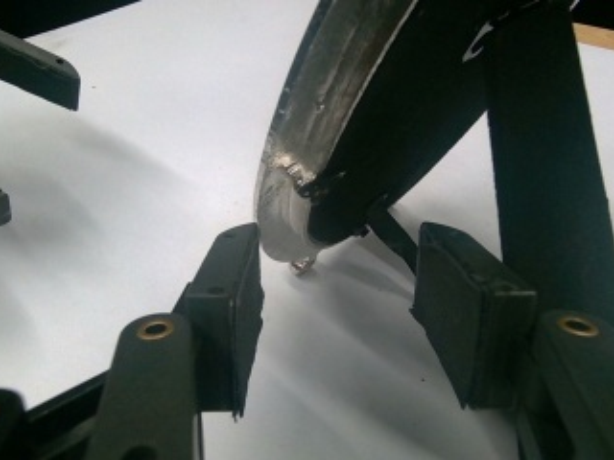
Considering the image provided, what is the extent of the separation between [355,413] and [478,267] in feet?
0.29

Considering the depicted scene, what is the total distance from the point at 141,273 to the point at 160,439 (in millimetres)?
155

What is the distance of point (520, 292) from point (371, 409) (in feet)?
0.30

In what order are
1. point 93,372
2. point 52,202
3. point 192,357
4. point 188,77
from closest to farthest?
point 192,357
point 93,372
point 52,202
point 188,77

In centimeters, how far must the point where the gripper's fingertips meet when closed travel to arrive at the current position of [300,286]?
7.3

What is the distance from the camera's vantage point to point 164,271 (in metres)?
0.19

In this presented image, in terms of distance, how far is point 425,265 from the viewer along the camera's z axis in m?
0.09

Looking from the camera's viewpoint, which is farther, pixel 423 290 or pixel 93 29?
pixel 93 29

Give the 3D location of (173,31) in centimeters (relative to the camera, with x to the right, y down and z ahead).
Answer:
(-12.3, -18.4, 38.3)

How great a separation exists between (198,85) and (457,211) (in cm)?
21.2

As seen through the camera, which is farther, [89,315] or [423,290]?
[89,315]

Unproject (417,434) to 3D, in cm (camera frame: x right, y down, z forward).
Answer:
(3.7, 6.8, 13.8)

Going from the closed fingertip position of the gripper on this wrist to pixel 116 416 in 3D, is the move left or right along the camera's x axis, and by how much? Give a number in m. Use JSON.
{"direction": "left", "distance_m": 0.031}

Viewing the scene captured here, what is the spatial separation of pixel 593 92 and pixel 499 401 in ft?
0.94

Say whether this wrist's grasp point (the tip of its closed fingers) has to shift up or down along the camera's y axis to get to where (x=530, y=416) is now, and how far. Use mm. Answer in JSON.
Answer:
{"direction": "down", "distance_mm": 23}

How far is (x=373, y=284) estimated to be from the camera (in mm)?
181

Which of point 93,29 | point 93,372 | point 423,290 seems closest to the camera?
point 423,290

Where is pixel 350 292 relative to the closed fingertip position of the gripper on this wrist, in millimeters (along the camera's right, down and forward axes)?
(11, 20, 66)

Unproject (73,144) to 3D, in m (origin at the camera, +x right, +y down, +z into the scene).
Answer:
(-0.149, -0.055, 0.263)

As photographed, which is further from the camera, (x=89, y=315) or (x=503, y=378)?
(x=89, y=315)

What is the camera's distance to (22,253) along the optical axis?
0.658ft

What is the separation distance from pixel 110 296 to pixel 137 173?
8.6cm

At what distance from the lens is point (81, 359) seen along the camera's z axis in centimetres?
16.1

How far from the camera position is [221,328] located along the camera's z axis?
0.07 metres

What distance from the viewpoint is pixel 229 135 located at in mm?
264

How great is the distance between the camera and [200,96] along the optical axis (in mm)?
299

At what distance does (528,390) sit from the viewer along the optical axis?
0.219 ft
